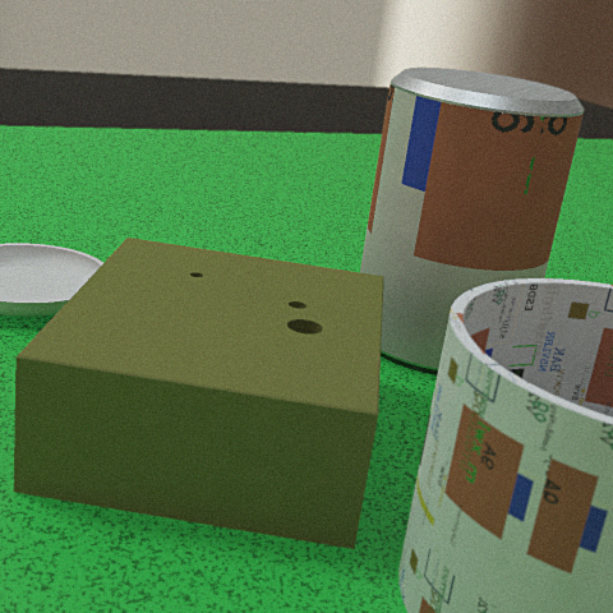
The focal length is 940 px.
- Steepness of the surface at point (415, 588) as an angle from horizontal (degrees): 90
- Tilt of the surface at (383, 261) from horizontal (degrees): 90
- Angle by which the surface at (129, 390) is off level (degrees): 90
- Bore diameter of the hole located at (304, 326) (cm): 1.1
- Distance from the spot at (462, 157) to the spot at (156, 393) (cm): 15.2
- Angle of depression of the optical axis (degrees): 21
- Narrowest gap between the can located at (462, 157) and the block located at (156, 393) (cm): 1.8
